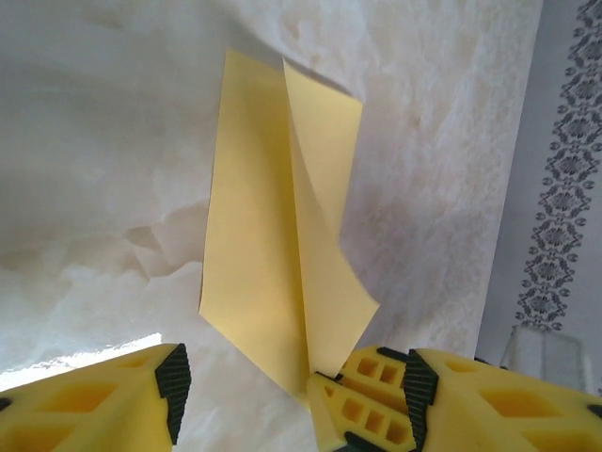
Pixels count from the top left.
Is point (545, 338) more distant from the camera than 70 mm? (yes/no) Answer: yes
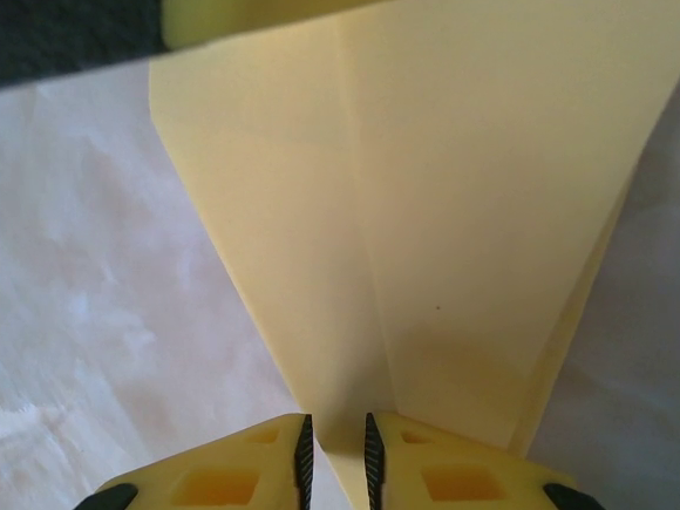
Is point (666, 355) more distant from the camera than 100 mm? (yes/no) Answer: no
